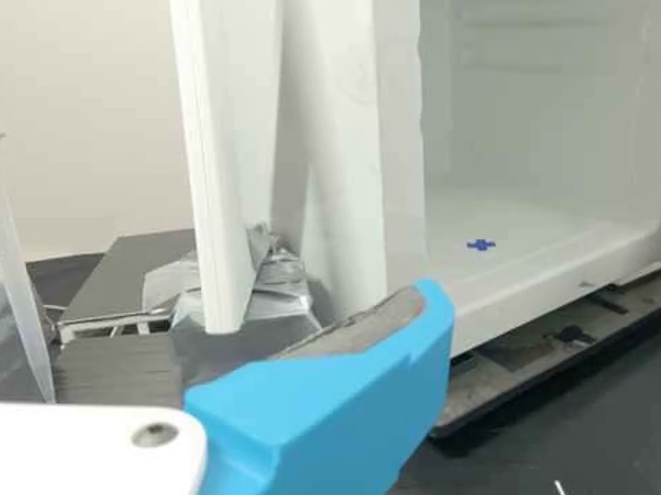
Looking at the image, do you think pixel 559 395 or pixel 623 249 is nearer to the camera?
pixel 559 395

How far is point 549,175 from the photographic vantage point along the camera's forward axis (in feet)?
1.987

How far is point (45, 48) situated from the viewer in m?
1.128

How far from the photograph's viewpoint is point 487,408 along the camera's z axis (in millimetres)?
414

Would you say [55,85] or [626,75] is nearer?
[626,75]

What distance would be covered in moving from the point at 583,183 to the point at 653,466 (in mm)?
284

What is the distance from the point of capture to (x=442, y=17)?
66.6 centimetres

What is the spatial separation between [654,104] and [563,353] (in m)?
0.226

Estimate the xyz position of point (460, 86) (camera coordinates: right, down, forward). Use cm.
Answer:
(15.1, -18.7, 68.0)

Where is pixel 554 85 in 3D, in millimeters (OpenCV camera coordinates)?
(220, -160, 575)

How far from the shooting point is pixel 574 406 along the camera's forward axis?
16.70 inches

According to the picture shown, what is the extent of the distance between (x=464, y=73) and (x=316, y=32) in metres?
0.353

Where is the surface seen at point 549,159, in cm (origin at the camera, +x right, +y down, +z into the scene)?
(22.4, -9.1, 60.1)

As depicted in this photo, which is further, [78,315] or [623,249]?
[78,315]

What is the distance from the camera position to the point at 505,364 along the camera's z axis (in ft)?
1.469

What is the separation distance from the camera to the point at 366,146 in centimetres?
35.1

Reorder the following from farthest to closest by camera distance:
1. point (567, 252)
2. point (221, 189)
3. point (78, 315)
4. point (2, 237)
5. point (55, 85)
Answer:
point (55, 85) > point (78, 315) > point (567, 252) > point (2, 237) > point (221, 189)

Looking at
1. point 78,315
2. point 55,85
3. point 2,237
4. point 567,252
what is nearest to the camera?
point 2,237

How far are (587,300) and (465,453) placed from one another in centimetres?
20.6

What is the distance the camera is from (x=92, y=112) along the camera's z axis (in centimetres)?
117.4

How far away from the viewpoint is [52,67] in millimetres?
1142

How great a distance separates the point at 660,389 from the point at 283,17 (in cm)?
37.4

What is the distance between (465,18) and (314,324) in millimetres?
438
